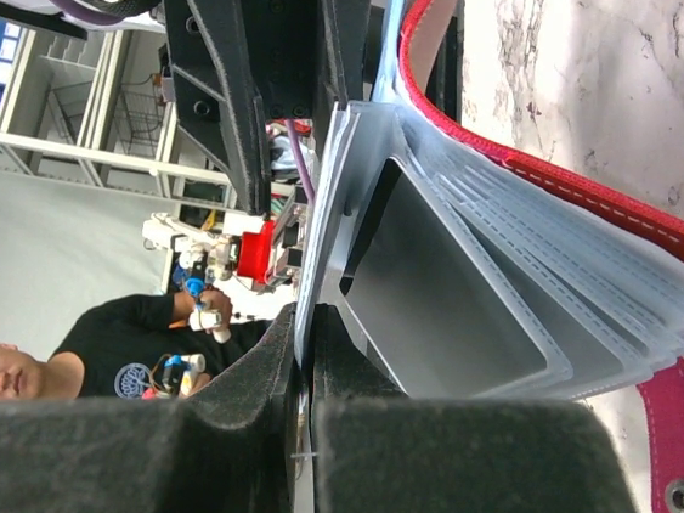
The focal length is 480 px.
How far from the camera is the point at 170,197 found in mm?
2450

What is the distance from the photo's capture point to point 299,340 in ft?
0.35

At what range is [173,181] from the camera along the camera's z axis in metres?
2.37

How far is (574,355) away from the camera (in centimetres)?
10.5

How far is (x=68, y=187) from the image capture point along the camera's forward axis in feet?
7.93

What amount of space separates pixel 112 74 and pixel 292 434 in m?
2.40

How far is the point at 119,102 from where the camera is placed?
2.22m

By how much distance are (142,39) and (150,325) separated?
170.5cm

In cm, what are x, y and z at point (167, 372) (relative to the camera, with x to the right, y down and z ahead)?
(-39.7, 26.3, 107.2)

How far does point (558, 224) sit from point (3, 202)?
2855 mm

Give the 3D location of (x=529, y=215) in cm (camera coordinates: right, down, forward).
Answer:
(4.1, -0.9, 10.4)

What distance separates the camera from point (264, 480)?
62 millimetres

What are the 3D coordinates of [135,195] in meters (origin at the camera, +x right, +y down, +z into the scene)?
(-1.071, -0.318, 2.435)

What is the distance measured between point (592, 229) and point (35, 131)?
8.351 ft

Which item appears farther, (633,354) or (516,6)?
(516,6)

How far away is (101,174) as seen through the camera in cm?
223.2

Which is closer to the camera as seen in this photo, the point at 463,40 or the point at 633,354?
the point at 633,354

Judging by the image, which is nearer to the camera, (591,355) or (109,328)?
(591,355)

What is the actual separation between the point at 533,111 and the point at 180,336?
1.08 metres

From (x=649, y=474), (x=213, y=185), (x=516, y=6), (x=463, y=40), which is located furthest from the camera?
(x=213, y=185)

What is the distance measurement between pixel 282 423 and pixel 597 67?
8.19 inches

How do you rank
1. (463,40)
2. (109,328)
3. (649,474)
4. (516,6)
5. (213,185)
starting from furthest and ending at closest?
(213,185) → (109,328) → (463,40) → (516,6) → (649,474)

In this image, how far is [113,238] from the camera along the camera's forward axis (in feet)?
8.06
